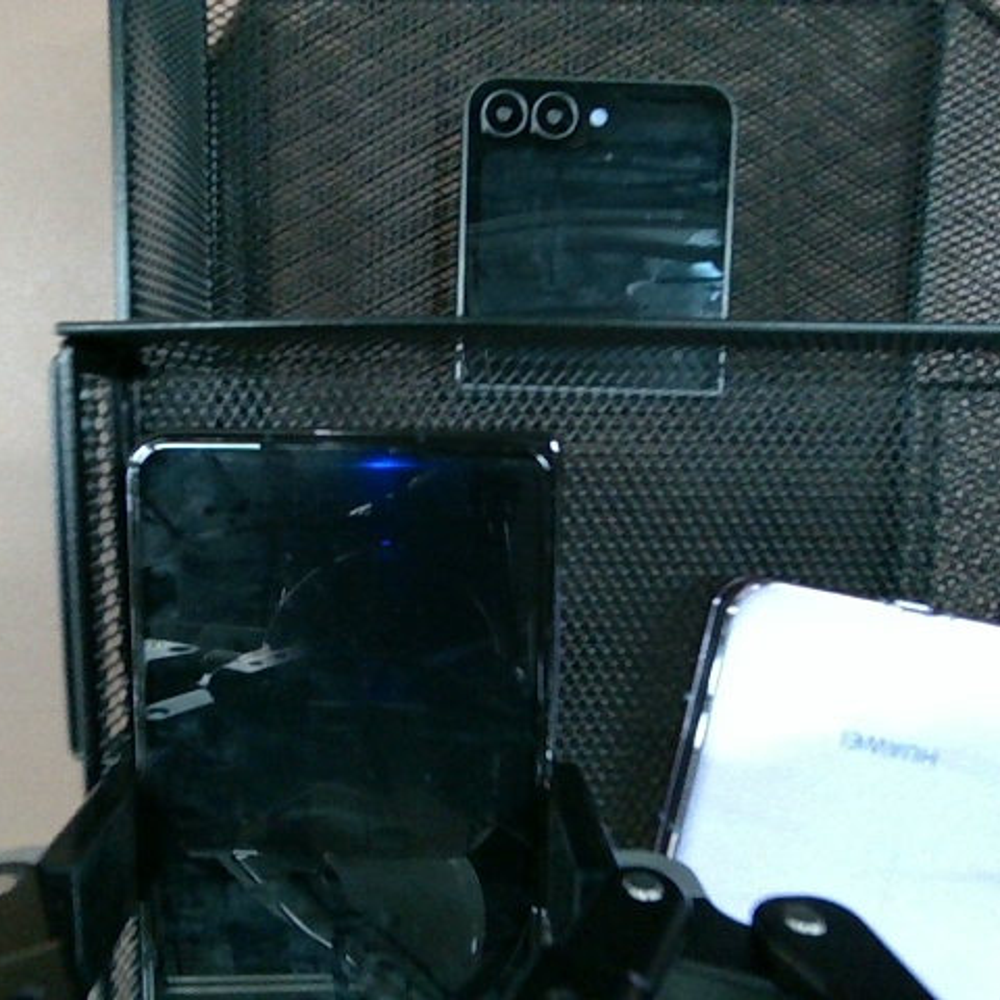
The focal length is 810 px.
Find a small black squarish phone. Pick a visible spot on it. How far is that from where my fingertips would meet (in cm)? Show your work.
Where the fingertips would meet: at (352, 796), depth: about 16.4 cm
Small black squarish phone: at (596, 186), depth: about 21.1 cm
Forward = object depth - fingertip depth = 21.1 - 16.4 = 4.7 cm
Right of the fingertips: about 6.1 cm
Down from the fingertips: about -14.3 cm
Straight-line distance = sqrt(forward^2 + right^2 + down^2) = sqrt(4.7^2 + 6.1^2 + (-14.3)^2) = 16.2 cm
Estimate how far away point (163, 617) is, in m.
0.136
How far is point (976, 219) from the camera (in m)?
0.256
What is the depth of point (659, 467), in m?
0.222
